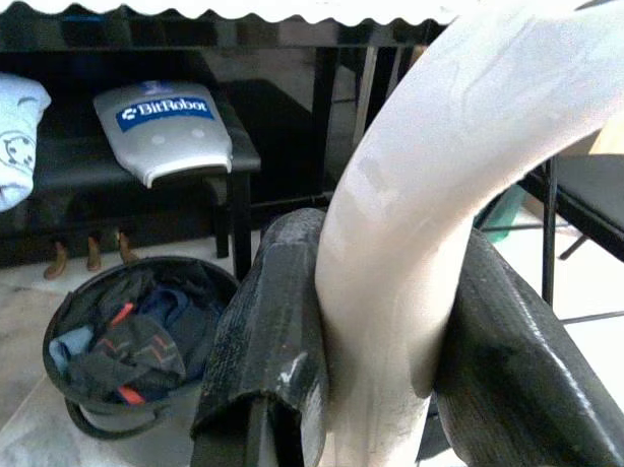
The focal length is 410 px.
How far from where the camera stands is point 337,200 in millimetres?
61

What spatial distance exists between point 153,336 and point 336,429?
55.9 cm

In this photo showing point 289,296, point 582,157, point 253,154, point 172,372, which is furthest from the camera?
point 582,157

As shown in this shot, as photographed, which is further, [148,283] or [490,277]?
[148,283]

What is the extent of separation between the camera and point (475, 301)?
61 mm

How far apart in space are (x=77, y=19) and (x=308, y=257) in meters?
0.60

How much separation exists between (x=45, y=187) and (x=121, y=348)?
9.79 inches

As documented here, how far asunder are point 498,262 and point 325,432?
0.133 feet

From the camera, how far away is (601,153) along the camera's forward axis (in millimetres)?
895

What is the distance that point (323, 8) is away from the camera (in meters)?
0.60

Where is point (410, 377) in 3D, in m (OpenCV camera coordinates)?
(0.016, 0.024, 0.067)

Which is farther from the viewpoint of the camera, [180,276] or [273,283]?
[180,276]

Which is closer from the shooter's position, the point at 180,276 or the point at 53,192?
the point at 53,192

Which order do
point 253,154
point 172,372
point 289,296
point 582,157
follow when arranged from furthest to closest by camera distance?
point 582,157 → point 253,154 → point 172,372 → point 289,296

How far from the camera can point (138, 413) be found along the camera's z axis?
1.704ft

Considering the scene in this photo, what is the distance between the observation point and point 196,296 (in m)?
0.68

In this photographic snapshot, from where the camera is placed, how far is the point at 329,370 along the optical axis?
69 mm

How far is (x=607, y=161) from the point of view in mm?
867

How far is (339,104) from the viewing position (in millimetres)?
1010

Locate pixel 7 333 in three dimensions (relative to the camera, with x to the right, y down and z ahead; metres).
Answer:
(-0.650, 0.214, 0.853)

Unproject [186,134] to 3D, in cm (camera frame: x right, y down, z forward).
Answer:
(-18.8, -14.8, 60.3)

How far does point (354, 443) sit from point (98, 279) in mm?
687
